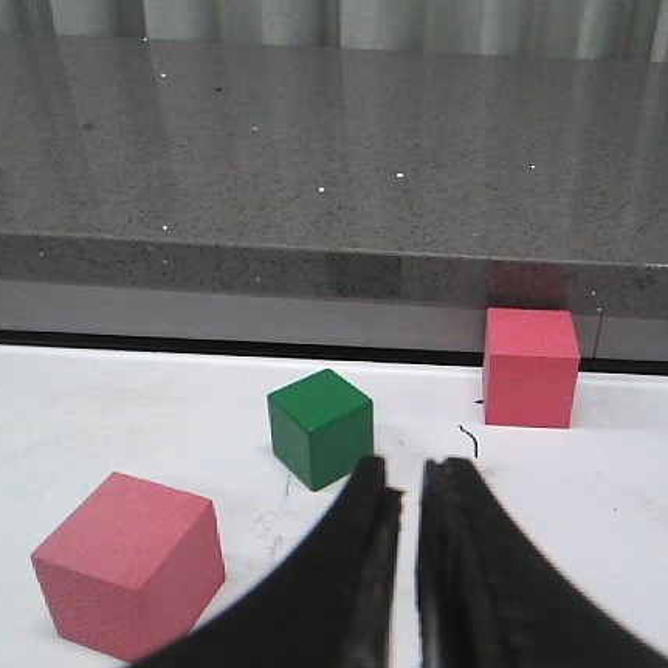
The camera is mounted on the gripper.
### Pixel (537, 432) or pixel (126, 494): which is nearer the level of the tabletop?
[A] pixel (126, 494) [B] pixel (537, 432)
B

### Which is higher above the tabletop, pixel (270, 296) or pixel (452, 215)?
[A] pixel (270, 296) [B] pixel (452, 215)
B

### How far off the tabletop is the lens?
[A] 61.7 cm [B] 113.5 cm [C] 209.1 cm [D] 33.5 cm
D

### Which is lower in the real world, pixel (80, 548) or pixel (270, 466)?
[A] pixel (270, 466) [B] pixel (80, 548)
A

